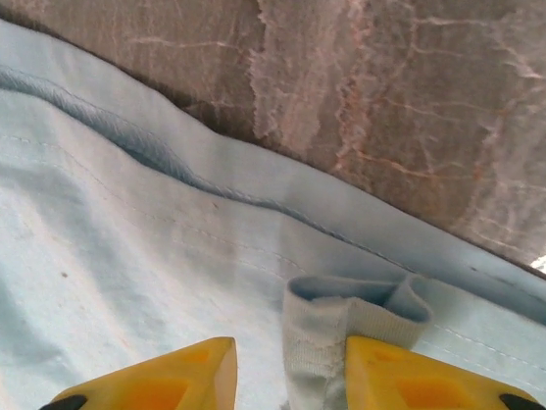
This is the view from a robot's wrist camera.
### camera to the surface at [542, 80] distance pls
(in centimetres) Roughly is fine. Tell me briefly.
Around 7 cm.

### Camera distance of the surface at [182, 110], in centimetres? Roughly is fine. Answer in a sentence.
It's about 10 cm away.

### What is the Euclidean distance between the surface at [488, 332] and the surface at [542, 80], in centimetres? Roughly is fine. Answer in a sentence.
It comes to 6 cm.

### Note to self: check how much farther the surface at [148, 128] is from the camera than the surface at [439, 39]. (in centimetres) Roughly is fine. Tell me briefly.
Roughly 3 cm.

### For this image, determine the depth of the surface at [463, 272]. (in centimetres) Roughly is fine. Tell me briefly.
Depth: 9 cm.

